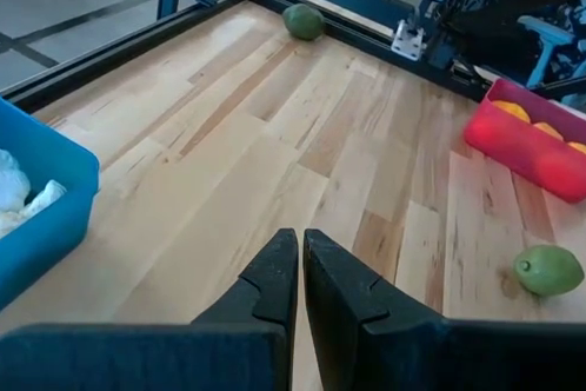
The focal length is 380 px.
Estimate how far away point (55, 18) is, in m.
2.16
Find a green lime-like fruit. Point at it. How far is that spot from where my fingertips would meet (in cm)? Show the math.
Where the fingertips would meet: at (303, 249), depth ≈ 11.0 cm
Green lime-like fruit: at (550, 272), depth ≈ 34.2 cm
Ahead = object depth − fingertip depth = 34.2 − 11.0 = 23.2 cm
Right of the fingertips ≈ 24.5 cm
Down from the fingertips ≈ 6.3 cm
Distance = √(ahead² + right² + down²) = √(23.2² + 24.5² + 6.3²) = 34.3 cm
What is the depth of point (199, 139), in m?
0.39
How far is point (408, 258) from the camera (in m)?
0.35
